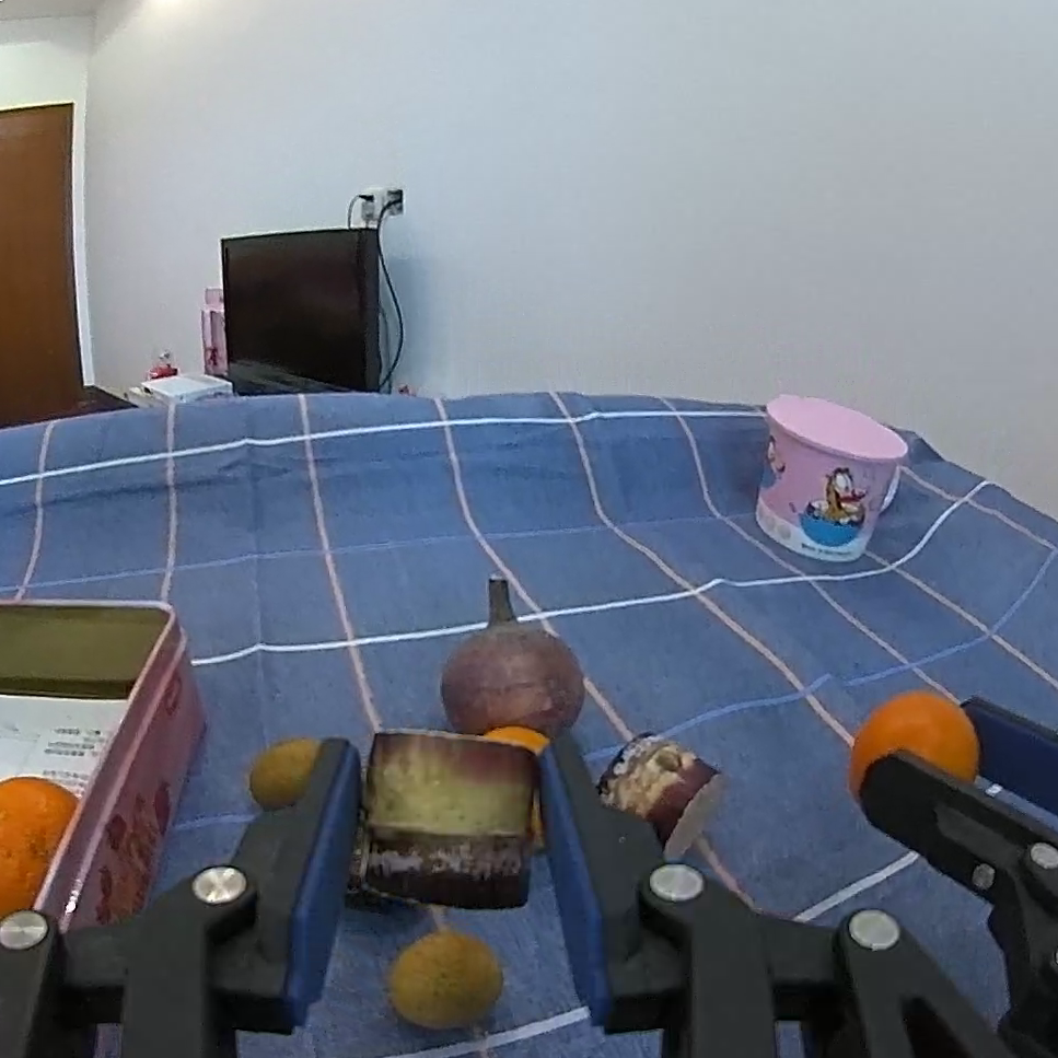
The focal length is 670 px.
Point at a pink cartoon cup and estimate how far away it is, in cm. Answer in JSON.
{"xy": [834, 465], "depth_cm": 35.6}
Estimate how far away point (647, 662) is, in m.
0.283
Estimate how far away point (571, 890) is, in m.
0.083
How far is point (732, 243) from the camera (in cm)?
99.3
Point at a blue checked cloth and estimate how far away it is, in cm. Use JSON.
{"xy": [323, 544], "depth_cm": 37.2}
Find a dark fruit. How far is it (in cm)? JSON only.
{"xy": [511, 672], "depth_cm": 21.4}
